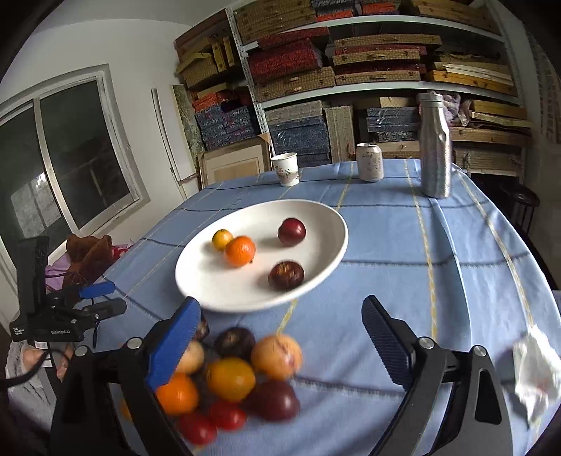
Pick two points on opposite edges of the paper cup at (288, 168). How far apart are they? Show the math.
Real size ≈ 5.9 cm
Edge pixels: (276, 172), (297, 166)
Apparent size = √((297 - 276)² + (172 - 166)²) = 22 px
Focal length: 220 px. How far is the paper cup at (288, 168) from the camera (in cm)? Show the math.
Depth = focal length · real size / apparent size = 220 · 5.9 / 22 = 59.0 cm
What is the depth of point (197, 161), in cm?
162.8
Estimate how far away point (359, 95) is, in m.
1.147
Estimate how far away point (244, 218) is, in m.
0.408
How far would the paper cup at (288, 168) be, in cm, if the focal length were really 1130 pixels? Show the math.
Depth = focal length · real size / apparent size = 1130 · 5.9 / 22 = 303.0 cm
